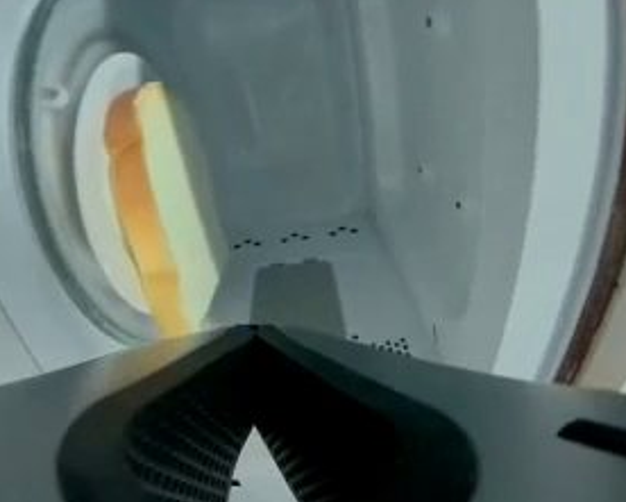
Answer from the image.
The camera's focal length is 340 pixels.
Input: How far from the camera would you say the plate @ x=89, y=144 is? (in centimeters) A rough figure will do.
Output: Maybe 14 centimeters.
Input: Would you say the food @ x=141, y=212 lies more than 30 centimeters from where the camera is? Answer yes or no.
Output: No
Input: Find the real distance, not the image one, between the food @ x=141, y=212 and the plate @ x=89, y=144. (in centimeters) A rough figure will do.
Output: roughly 4 centimeters
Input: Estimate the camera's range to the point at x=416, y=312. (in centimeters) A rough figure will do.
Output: 26 centimeters or so.
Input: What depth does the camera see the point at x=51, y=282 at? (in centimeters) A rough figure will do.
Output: It's 12 centimeters away.
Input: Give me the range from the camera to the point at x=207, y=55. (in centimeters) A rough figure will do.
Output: The camera is 28 centimeters from the point at x=207, y=55.
